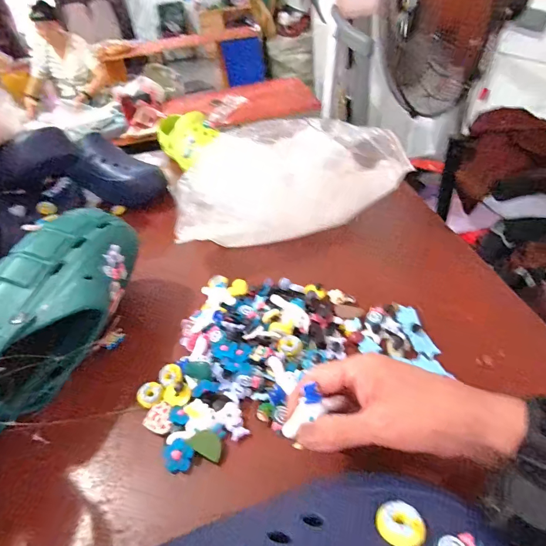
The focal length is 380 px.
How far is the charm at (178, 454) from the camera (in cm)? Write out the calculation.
Edge pixels: (178, 438), (178, 473)
Real size ≈ 2.9 cm
Size in the image = 473 - 438 = 35 px
Distance from the camera = focal length × real size / size in the image = 380 × 2.9 / 35 = 31.5 cm
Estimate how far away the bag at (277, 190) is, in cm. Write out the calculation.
Edge pixels: (174, 198), (409, 159)
Real size ≈ 34.9 cm
Size in the image = √((409 - 174)² + (198 - 159)²) = 238 px
Distance from the camera = focal length × real size / size in the image = 380 × 34.9 / 238 = 55.7 cm
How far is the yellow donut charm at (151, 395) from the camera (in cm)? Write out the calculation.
Edge pixels: (149, 381), (149, 408)
Real size ≈ 2.6 cm
Size in the image = 408 - 381 = 27 px
Distance from the camera = focal length × real size / size in the image = 380 × 2.6 / 27 = 36.6 cm
